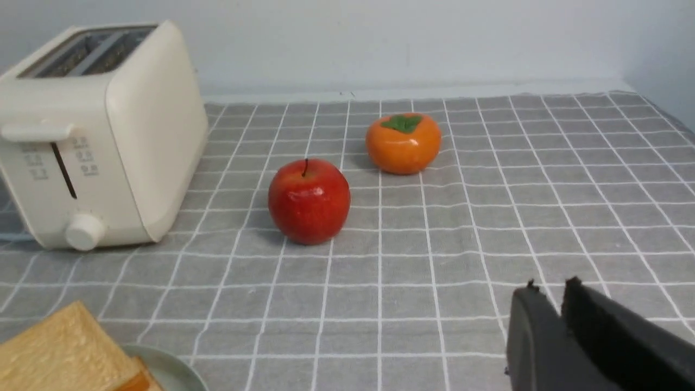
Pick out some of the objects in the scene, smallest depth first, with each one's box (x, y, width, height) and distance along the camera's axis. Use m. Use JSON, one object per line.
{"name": "toasted bread slice", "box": [0, 301, 149, 90], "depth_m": 0.354}
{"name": "white toaster", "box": [0, 21, 208, 230], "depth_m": 0.409}
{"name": "red apple", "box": [268, 159, 83, 86], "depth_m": 0.451}
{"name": "orange persimmon", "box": [365, 113, 77, 62], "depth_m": 0.551}

